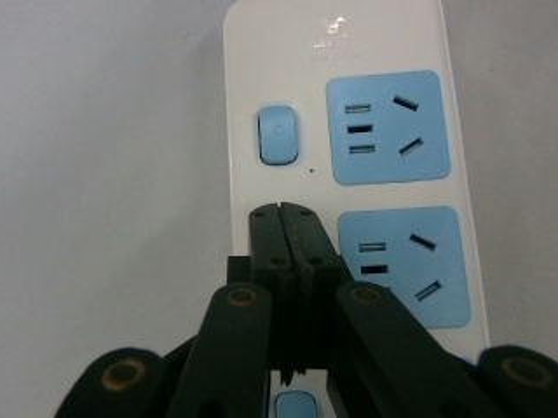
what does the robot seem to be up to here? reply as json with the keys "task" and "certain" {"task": "reaching over a power strip, maybe to press a switch or work with an outlet", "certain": false}
Camera distance of the power strip at (333, 131)? Round it. About 12 cm
From the camera's viewpoint, is the point at (164, 253) closer in than the point at (353, 101)? No
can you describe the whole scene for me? a dark gripper with its jaws together is held over a white power strip with light blue outlets and switches. the strip is lying on a plain, pale grey surface, and nothing looks plugged into the outlets in view.
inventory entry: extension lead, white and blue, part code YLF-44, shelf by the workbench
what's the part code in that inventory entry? the part code is YLF-44.
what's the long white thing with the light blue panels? a power strip
